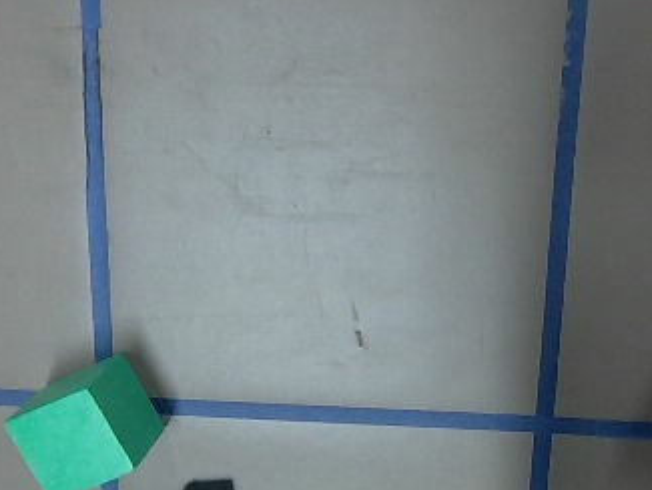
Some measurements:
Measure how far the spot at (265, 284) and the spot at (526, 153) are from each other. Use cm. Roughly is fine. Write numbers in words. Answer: Fifteen centimetres.
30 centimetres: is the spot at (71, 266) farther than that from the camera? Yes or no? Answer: Yes.
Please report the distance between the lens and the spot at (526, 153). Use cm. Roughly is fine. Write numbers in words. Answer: Forty-seven centimetres.
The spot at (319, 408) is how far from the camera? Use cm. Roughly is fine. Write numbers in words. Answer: Fifty-one centimetres.
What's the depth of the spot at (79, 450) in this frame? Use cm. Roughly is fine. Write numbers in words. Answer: Forty-eight centimetres.
